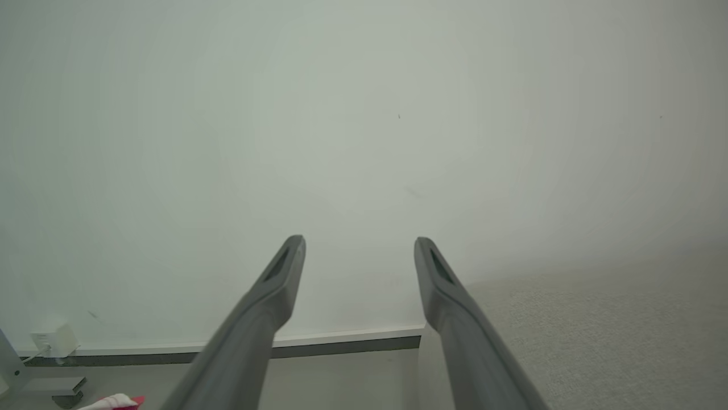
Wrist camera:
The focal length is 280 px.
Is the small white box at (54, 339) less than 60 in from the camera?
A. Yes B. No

A

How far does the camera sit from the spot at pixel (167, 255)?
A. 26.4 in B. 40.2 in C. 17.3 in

A

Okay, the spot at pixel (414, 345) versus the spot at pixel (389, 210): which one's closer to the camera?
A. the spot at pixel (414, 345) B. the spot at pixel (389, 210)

B

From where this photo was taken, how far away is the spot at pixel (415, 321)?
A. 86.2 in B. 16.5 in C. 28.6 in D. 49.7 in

C

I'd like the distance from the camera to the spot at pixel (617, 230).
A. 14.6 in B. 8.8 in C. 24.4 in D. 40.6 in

C

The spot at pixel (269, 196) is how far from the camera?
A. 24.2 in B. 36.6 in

A

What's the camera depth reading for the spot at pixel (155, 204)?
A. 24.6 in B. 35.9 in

A

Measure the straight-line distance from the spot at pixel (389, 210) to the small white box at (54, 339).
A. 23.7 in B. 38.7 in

B

